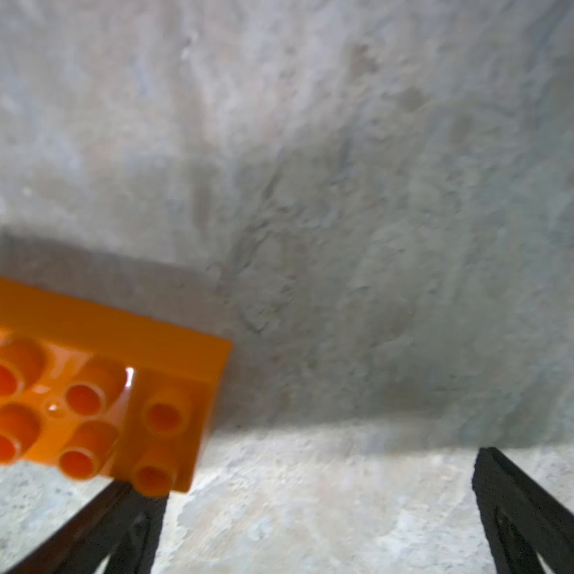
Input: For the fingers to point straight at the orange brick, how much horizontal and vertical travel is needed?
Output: left 5.9cm and up 4.0cm
